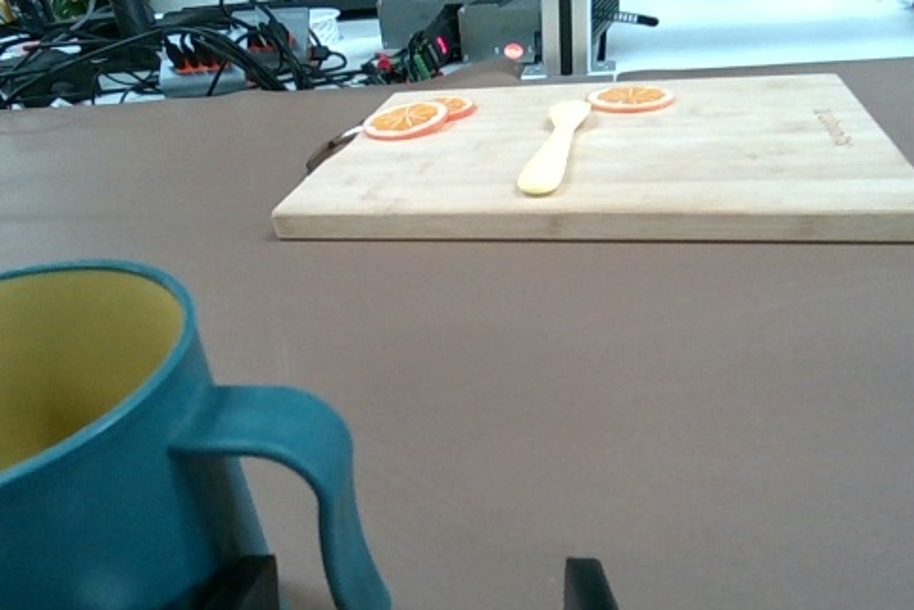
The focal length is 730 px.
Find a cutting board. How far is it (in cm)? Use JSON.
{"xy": [705, 163], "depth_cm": 39.5}
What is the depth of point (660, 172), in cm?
39.0
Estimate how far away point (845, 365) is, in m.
0.26
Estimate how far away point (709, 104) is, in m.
0.48
